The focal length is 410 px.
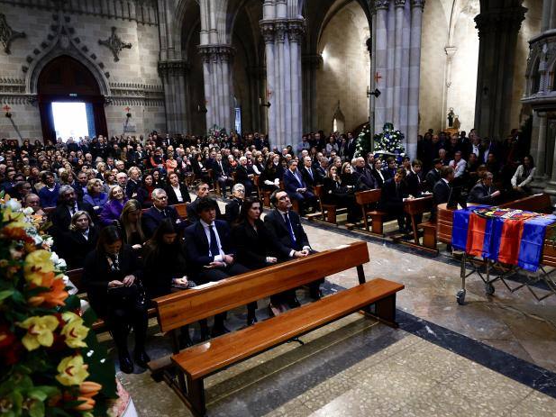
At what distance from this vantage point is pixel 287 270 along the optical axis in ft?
13.3

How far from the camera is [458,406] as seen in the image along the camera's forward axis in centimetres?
311

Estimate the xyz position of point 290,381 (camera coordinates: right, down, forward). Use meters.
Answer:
(0.11, 1.51, 3.54)

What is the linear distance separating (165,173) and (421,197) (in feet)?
19.8

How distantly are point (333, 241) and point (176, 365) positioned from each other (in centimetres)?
496

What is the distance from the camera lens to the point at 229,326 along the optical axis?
4653 mm

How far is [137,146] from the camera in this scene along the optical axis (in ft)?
64.1

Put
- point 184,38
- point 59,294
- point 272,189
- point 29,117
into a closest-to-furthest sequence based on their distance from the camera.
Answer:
point 59,294 → point 272,189 → point 29,117 → point 184,38

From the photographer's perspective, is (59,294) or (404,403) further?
(404,403)

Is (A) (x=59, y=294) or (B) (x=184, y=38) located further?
(B) (x=184, y=38)

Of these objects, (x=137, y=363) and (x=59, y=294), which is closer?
(x=59, y=294)

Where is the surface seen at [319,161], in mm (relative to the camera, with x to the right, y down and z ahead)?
(1234, -1388, 12019)

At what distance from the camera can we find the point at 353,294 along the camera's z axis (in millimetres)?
4279

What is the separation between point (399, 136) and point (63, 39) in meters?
18.4

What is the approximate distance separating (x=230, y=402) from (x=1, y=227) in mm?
2505

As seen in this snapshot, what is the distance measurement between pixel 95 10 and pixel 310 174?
1780 cm

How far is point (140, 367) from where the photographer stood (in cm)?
392

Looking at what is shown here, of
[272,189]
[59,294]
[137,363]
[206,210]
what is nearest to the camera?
[59,294]

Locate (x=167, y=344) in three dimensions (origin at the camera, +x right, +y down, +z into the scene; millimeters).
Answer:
(-1169, 1438, 4316)

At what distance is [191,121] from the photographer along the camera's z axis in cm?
2635

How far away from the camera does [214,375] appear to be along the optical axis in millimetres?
3721

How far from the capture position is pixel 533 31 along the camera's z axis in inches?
704

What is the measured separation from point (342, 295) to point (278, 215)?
59.2 inches
